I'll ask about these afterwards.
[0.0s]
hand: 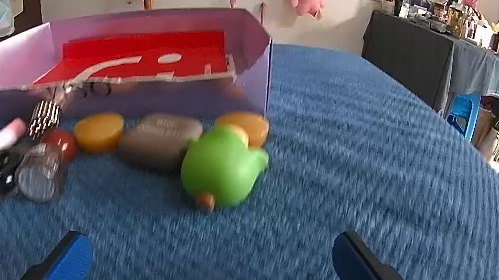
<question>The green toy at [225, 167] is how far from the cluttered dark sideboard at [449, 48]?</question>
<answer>The Euclidean distance from the cluttered dark sideboard at [449, 48] to the green toy at [225, 167] measures 113.6 cm.</answer>
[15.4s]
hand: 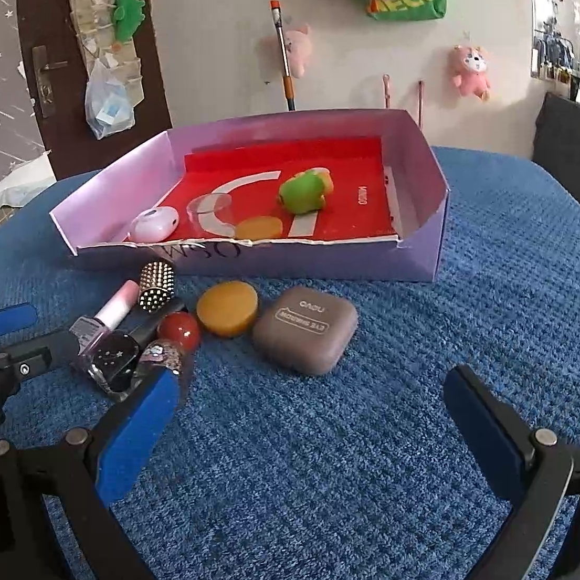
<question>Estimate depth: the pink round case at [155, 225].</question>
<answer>Looking through the camera, the pink round case at [155, 225] is about 25.5 cm away.</answer>
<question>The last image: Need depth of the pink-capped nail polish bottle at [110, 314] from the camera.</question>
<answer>Along the camera's viewing axis, the pink-capped nail polish bottle at [110, 314] is 18.9 cm out.</answer>
